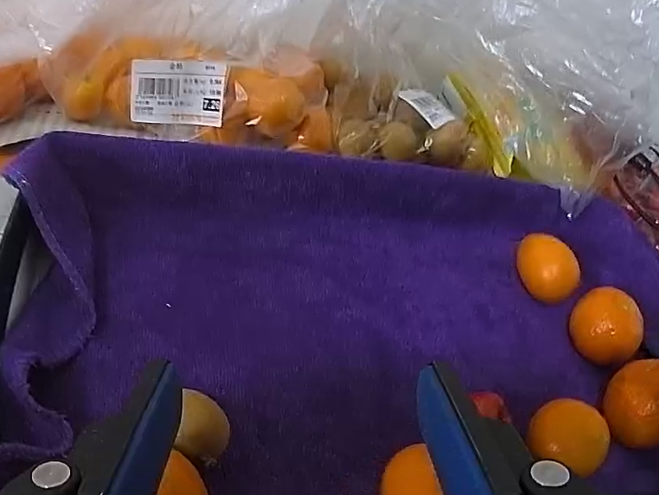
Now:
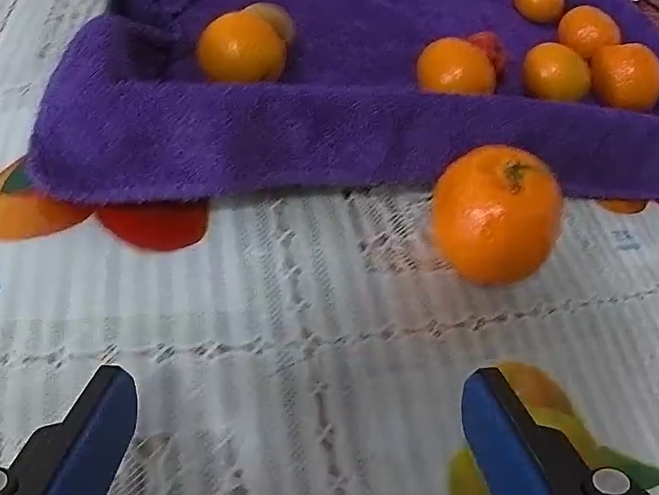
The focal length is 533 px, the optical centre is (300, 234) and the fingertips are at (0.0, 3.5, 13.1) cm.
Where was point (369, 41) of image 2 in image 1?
[332, 404]
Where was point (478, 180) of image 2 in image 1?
out of view
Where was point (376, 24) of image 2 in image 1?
[344, 360]
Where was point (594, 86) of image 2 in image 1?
[613, 435]
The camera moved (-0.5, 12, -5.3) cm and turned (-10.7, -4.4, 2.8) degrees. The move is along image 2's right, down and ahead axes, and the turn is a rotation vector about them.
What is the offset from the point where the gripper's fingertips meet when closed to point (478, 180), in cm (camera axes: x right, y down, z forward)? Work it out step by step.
In image 1: out of view, so can't triangulate
Depth by eye ≈ 15.1 cm
Right of the camera ≈ 5.3 cm
Down from the camera ≈ -1.6 cm
From the fingertips = (right, down, depth) − fingertips = (5.3, -1.6, 15.1) − (0.0, 3.5, 13.1) = (5.3, -5.1, 2.0) cm
If I closed now, would that point be between the fingertips? no
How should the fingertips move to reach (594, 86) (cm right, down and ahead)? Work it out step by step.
In image 1: (613, 435)
Lens distortion: too large to triangulate
Depth by eye ≈ 25.3 cm
Right of the camera ≈ 16.2 cm
Down from the camera ≈ -8.2 cm
From the fingertips = (right, down, depth) − fingertips = (16.2, -8.2, 25.3) − (0.0, 3.5, 13.1) = (16.2, -11.7, 12.2) cm
If I closed now, would that point be between the fingertips? no
